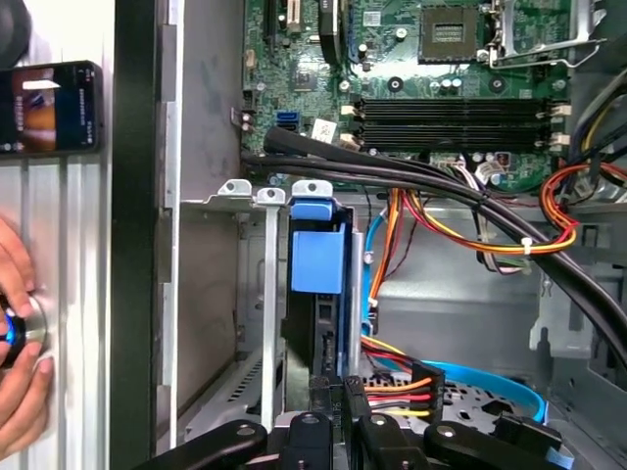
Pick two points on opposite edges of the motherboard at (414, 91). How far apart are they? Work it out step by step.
True size ≈ 24.5 cm
Edges: (244, 87), (567, 96)
Size in the image = √((567 - 244)² + (96 - 87)²) = 323 px
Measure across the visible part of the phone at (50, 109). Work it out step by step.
True size ≈ 7.9 cm
Edges: (49, 65), (52, 155)
Size in the image = √((52 - 49)² + (155 - 65)²) = 90 px
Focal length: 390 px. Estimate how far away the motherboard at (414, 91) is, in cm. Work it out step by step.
Depth = focal length × true size / size in the image = 390 × 24.5 / 323 = 29.6 cm
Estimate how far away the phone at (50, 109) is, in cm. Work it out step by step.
Depth = focal length × true size / size in the image = 390 × 7.9 / 90 = 34.2 cm
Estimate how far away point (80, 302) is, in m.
0.356
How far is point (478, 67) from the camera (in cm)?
28.9
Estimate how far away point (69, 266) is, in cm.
35.6
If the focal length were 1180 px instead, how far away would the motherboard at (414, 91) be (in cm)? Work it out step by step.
Depth = focal length × true size / size in the image = 1180 × 24.5 / 323 = 89.5 cm
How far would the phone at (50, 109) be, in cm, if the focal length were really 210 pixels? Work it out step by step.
Depth = focal length × true size / size in the image = 210 × 7.9 / 90 = 18.4 cm
